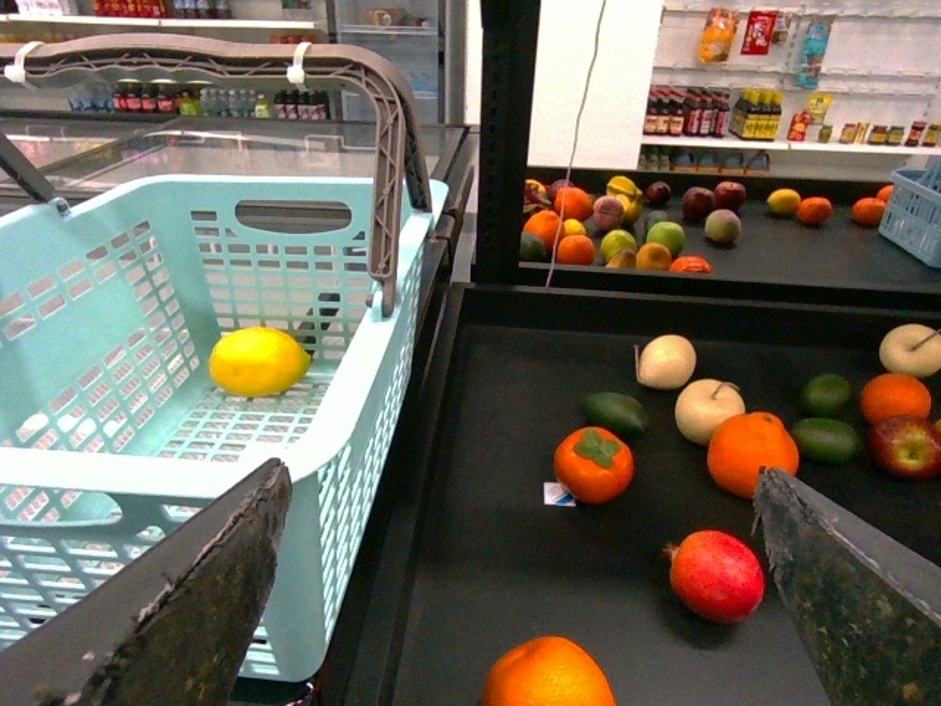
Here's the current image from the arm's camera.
For this image, determine the depth of the lemon.
Options: 0.326 m | 0.509 m
=> 0.509 m
Taking depth into account, what's the distance between the lemon at (260, 361) and the light-blue basket at (88, 487)?
Options: 0.666 m | 0.330 m
=> 0.330 m
Looking at the picture, what's the actual width of the lemon?
Options: 0.115 m | 0.062 m | 0.214 m | 0.033 m
=> 0.062 m
Depth of the light-blue basket from the viewer?
Options: 0.186 m | 0.338 m
=> 0.186 m
